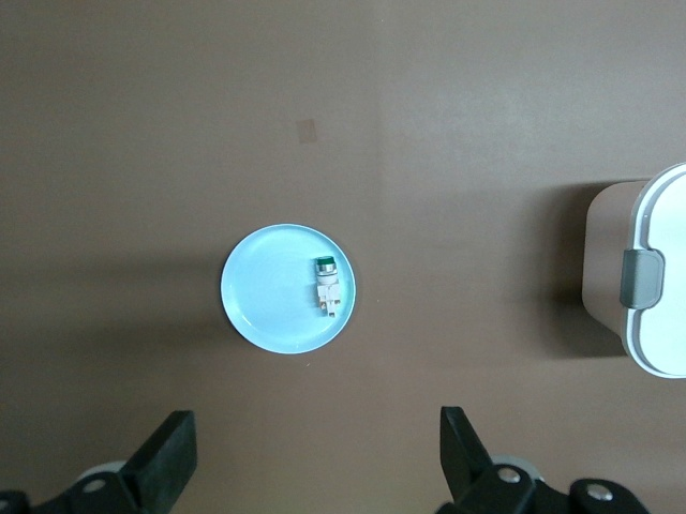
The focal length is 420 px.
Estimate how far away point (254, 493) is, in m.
0.647
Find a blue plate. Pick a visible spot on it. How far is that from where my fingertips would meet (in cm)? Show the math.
Where the fingertips would meet: pixel (320, 418), depth ≈ 16.4 cm
Blue plate: pixel (270, 300), depth ≈ 58.3 cm
Forward = object depth - fingertip depth = 58.3 - 16.4 = 41.9 cm
Right of the fingertips ≈ -9.6 cm
Down from the fingertips ≈ -0.8 cm
Distance = √(forward² + right² + down²) = √(41.9² + (-9.6)² + (-0.8)²) = 43.0 cm
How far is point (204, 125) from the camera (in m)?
0.542
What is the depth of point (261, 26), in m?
0.520
